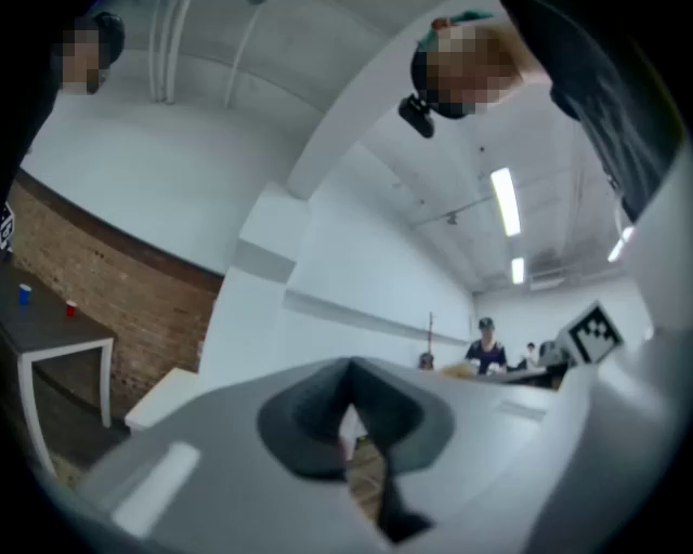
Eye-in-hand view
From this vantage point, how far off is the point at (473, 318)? around 402.6 centimetres
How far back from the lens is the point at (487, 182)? around 159.9 centimetres
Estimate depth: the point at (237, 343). around 86.5 centimetres
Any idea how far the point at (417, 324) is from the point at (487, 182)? around 218.7 centimetres
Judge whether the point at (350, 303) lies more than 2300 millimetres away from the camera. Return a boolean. false
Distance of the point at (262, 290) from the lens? around 102.4 centimetres
